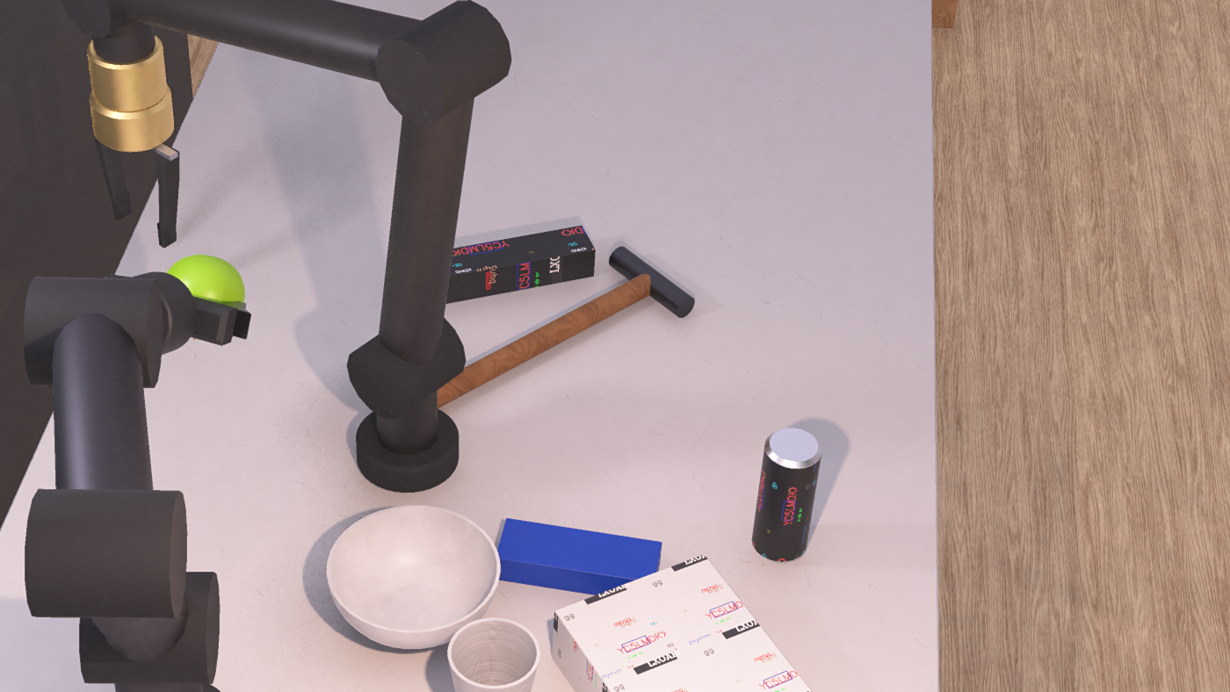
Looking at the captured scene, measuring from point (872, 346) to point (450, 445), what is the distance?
0.49 m

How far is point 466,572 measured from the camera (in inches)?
78.61

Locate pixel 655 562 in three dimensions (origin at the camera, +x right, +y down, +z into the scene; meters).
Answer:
(0.038, 0.202, 2.003)

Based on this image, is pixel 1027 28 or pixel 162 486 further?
pixel 1027 28

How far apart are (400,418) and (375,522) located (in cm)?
11.5

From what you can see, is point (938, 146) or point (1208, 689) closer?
point (1208, 689)

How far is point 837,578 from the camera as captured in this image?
204.2cm

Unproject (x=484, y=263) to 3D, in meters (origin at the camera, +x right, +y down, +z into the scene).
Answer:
(-0.140, -0.088, 2.307)

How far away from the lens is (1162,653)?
293.6 centimetres

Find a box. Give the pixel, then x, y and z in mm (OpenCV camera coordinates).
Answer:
(520, 263), at (-102, -88, 2312)

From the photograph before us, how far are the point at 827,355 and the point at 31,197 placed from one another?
983mm

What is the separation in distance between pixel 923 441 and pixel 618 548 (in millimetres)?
370

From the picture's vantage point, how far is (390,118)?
8.418 feet

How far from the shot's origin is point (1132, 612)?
117.72 inches

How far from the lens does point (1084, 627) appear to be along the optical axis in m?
2.96

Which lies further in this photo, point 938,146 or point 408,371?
point 938,146

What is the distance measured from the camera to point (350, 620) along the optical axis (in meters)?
1.90

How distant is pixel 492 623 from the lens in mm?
1869

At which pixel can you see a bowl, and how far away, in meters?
(413, 575), 2.007 meters
